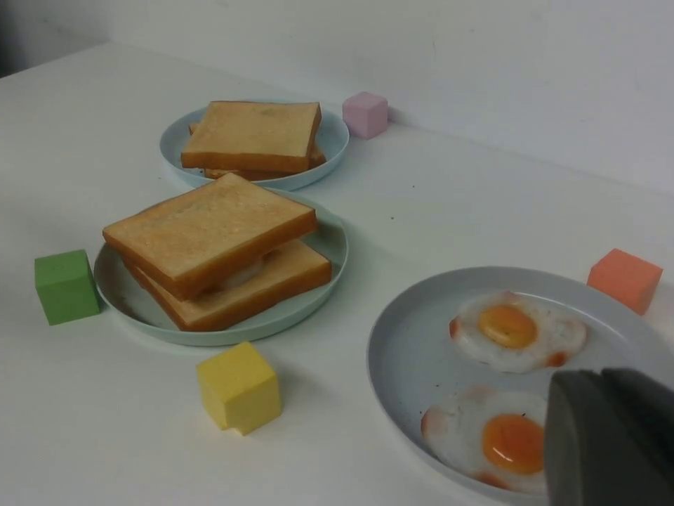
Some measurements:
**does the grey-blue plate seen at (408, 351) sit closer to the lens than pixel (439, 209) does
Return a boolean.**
true

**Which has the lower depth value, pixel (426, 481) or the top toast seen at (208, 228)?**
pixel (426, 481)

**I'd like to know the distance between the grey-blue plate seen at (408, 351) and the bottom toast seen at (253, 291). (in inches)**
approximately 5 in

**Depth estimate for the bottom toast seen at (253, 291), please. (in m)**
approximately 0.45 m

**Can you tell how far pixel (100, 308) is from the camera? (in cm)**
approximately 47 cm

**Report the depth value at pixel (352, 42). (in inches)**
approximately 28 in

